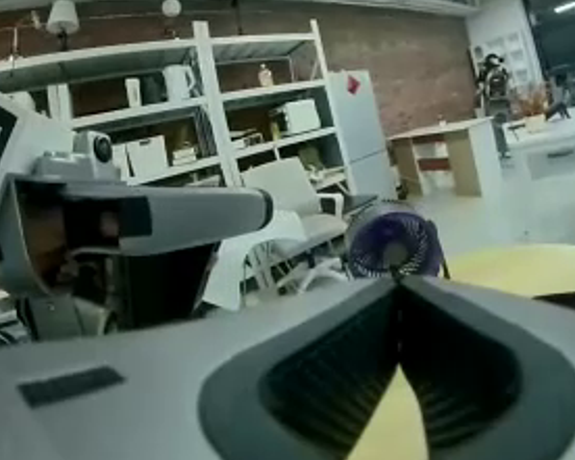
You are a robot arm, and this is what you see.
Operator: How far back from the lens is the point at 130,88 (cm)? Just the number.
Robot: 192.9
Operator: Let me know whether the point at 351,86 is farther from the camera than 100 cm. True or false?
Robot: True
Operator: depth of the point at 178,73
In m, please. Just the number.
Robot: 2.049
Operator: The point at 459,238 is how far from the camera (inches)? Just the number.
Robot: 85.3
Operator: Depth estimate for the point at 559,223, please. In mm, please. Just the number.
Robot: 1653
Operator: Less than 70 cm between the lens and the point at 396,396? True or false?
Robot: True
